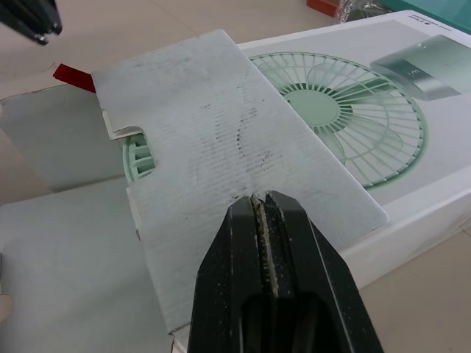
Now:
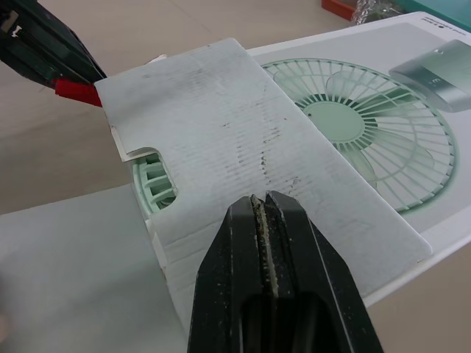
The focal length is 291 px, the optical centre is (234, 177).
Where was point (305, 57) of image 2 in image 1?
[290, 51]
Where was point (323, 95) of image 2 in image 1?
[303, 84]
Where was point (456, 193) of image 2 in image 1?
[421, 172]
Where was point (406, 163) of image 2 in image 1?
[376, 145]
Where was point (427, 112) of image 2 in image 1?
[402, 100]
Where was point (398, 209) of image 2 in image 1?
[363, 185]
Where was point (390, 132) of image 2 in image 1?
[364, 117]
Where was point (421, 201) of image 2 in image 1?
[385, 179]
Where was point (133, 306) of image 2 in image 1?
[121, 281]
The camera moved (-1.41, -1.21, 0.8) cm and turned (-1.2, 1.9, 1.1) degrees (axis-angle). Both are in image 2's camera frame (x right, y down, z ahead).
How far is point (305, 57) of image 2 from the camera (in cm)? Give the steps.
Match in image 1: (290, 51)
Lens distortion: small
Corrected for the turn = (290, 51) rotated by (1.2, -1.9, -1.1) degrees = (278, 43)
Shift in x = 278 - 305 = -27 px
Pixels from centre = 278 - 234 = 44 px
Depth = (focal length * move right - pixels from centre * move ahead) / shift = (291 * (-1.41) - 44 * 0.8) / (-27) = (-410.31 - 35.2) / (-27) = -445.51 / (-27) = 16.5 cm
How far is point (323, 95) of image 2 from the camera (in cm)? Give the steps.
Match in image 1: (303, 84)
Lens distortion: small
Corrected for the turn = (303, 84) rotated by (1.2, -1.9, -1.1) degrees = (291, 77)
Shift in x = 291 - 323 = -32 px
Pixels from centre = 291 - 234 = 57 px
Depth = (focal length * move right - pixels from centre * move ahead) / shift = (291 * (-1.41) - 57 * 0.8) / (-32) = (-410.31 - 45.6) / (-32) = -455.91 / (-32) = 14.2 cm
